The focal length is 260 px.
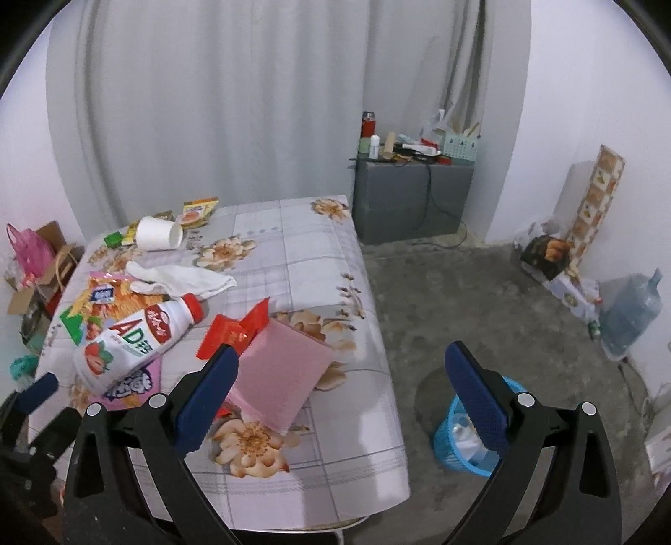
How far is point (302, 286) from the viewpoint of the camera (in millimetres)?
367

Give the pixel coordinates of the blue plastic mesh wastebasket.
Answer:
(451, 439)

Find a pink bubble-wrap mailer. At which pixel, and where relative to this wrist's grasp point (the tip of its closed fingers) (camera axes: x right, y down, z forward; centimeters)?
(281,369), offset (-6.3, 5.6, 11.4)

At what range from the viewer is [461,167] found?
1045 mm

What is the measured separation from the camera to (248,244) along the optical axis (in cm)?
44.5

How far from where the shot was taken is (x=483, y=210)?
1194 millimetres

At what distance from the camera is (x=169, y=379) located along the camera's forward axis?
24.8cm

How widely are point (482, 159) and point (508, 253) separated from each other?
53.5 centimetres

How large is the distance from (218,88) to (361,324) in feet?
3.440

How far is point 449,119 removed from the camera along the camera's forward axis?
1.075 meters

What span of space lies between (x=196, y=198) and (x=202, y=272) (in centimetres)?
86.8

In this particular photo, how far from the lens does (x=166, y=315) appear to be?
259 mm

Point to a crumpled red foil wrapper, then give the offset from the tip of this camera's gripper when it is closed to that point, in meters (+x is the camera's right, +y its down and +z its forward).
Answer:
(235, 330), offset (-0.132, 0.029, 0.164)

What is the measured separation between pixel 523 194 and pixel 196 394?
150.9 cm

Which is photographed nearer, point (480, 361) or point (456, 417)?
point (456, 417)

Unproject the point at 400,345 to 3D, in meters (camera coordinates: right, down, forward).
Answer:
(0.196, 0.229, 0.839)

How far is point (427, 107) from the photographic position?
1.075 m

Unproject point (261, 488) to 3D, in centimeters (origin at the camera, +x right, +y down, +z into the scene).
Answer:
(-7.6, 19.8, 17.3)

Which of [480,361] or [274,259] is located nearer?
[274,259]

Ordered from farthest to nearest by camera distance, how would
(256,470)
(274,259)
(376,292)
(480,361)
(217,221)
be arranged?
1. (376,292)
2. (480,361)
3. (217,221)
4. (274,259)
5. (256,470)
